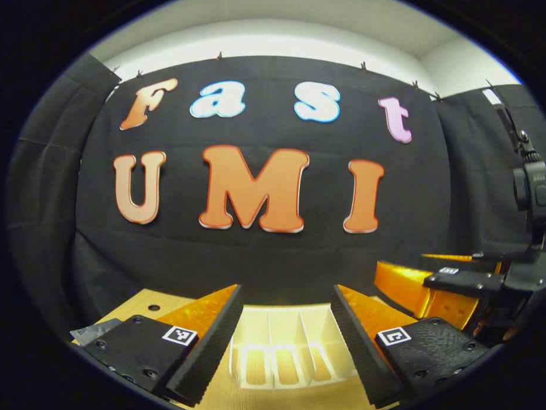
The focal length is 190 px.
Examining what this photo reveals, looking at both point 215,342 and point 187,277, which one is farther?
point 187,277

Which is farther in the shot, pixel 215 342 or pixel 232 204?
pixel 232 204

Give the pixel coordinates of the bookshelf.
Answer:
(286,343)

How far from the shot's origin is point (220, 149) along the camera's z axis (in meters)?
0.625

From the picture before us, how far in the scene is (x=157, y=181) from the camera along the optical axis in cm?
61.1

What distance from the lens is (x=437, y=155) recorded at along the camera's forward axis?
63.1 centimetres

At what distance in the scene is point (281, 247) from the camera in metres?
0.654

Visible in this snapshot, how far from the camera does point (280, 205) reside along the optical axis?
637 mm

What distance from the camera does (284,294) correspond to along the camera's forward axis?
0.679 meters

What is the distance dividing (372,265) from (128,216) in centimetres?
103.4

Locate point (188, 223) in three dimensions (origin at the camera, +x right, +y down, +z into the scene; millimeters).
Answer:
(-306, 73, 627)

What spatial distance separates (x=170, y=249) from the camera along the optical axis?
62.9 cm

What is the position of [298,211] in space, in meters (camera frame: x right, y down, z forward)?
(0.089, 0.026, 0.642)

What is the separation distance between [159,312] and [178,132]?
0.812 metres

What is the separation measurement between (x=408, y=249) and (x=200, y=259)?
85.2cm

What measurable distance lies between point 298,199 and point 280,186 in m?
0.080

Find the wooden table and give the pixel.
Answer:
[239, 402]

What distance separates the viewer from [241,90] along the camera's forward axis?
0.632 meters
